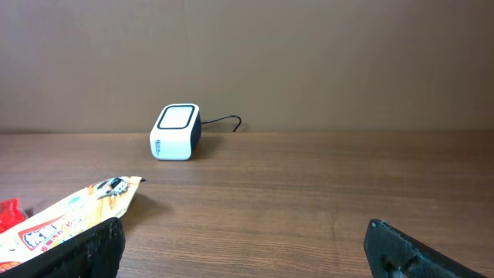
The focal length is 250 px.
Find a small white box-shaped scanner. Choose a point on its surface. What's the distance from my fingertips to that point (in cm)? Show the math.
Where the fingertips would meet: at (244, 230), depth ≈ 9.5 cm
Small white box-shaped scanner: at (175, 132), depth ≈ 51.3 cm
Ahead = object depth - fingertip depth = 51.3 - 9.5 = 41.8 cm
Right of the fingertips ≈ -14.1 cm
Down from the fingertips ≈ -4.7 cm
Straight-line distance = sqrt(ahead^2 + right^2 + down^2) = sqrt(41.8^2 + (-14.1)^2 + (-4.7)^2) = 44.4 cm
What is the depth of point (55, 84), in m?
0.670
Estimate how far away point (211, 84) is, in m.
0.613
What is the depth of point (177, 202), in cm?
40.2
